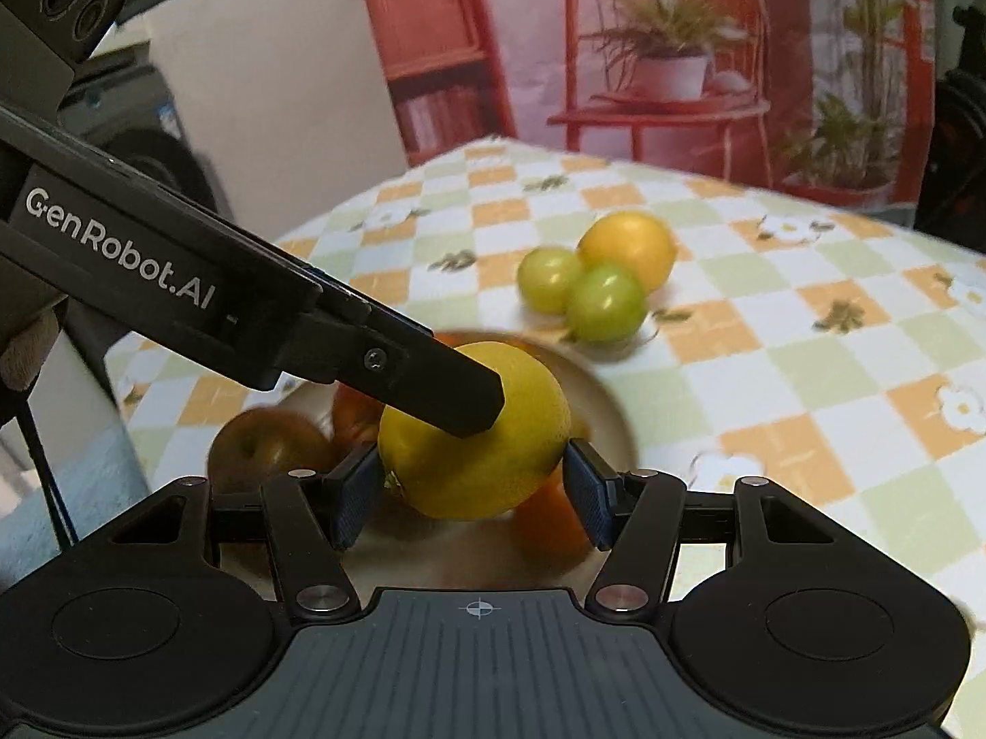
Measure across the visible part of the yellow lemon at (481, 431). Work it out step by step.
Physical size ~ 5.2 cm
Edge pixels: (404, 498), (550, 373)
Size in the image = sqrt((550 - 404)**2 + (498 - 373)**2) = 192 px
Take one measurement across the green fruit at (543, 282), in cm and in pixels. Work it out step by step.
Physical size ~ 4.5 cm
Edge pixels: (530, 309), (562, 247)
Size in the image = sqrt((562 - 530)**2 + (309 - 247)**2) = 70 px
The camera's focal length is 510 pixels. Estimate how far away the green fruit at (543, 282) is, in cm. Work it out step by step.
Depth = focal length * physical size / size in the image = 510 * 4.5 / 70 = 32.8 cm
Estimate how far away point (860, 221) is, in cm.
36.1
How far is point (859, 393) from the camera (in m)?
0.219
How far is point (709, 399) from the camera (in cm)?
24.7
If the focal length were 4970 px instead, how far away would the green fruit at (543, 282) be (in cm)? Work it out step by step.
Depth = focal length * physical size / size in the image = 4970 * 4.5 / 70 = 319.5 cm
